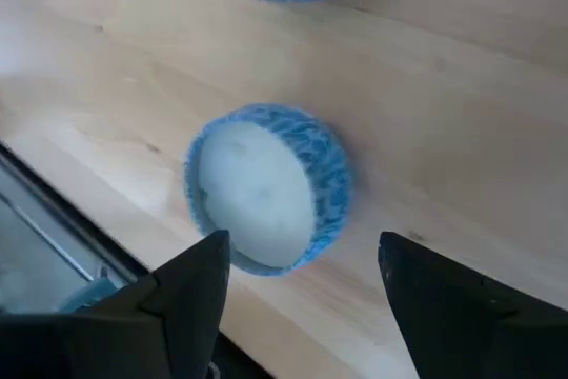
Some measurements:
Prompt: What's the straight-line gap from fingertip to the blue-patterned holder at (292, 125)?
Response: about 3.9 centimeters

